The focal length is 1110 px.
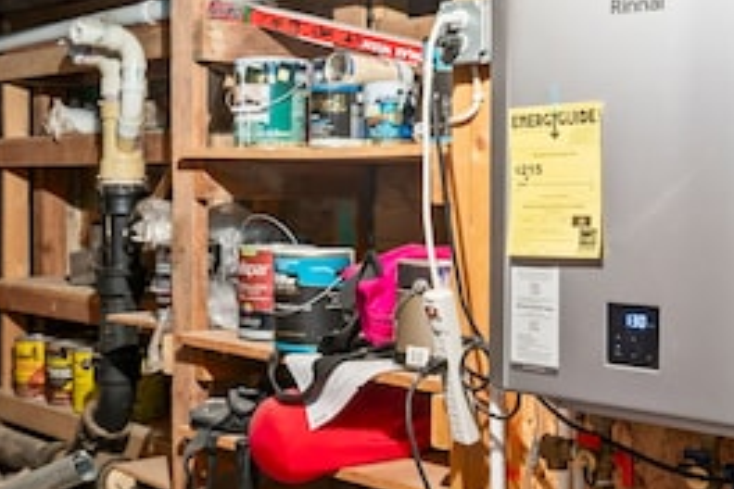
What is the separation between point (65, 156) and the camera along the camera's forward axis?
3.61 metres

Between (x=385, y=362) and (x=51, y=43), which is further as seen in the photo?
(x=51, y=43)

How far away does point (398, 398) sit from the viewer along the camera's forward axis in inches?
86.1

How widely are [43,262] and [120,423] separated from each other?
1161mm

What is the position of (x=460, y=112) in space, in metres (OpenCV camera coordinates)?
(0.14, -0.20, 1.66)

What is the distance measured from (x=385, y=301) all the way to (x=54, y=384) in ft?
6.60

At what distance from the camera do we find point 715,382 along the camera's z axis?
1.13 meters

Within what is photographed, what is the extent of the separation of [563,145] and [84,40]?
2023mm

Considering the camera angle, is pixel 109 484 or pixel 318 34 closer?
pixel 318 34

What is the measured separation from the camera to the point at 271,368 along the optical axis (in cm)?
214

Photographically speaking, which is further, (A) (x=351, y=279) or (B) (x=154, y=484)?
(B) (x=154, y=484)

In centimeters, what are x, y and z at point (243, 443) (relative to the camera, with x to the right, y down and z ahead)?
(-24, 39, 220)

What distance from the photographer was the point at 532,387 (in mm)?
1307

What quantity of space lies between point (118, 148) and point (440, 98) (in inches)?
61.1

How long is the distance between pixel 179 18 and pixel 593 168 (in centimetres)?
146

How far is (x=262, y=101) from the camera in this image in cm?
224

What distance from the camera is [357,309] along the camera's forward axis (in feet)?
6.86

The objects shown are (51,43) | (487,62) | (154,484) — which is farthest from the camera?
(51,43)

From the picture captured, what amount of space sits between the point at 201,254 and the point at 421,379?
820 millimetres

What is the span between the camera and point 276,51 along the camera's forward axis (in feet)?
8.21

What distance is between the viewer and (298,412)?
203 centimetres

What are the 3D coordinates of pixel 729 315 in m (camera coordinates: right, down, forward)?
(0.37, 0.07, 1.12)

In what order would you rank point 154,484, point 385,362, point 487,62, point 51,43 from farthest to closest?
point 51,43, point 154,484, point 385,362, point 487,62
